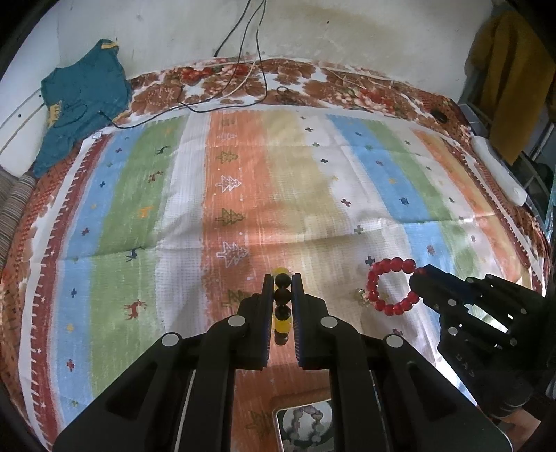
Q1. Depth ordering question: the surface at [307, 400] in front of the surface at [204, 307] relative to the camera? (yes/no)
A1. yes

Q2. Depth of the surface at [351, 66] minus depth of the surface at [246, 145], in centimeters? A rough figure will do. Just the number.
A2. 30

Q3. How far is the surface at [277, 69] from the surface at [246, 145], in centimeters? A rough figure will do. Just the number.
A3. 49

